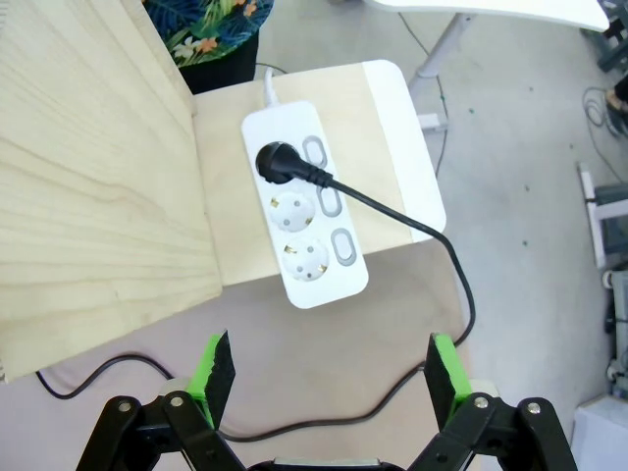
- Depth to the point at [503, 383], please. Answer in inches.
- It's about 51.2 in away.
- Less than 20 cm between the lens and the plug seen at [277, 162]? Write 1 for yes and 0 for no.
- 0
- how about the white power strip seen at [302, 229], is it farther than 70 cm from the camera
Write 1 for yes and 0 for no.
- 0
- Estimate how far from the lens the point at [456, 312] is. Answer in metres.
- It's 0.388 m away.
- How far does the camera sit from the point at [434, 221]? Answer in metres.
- Around 0.339 m.
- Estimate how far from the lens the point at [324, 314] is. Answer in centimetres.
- Roughly 37.9 cm.
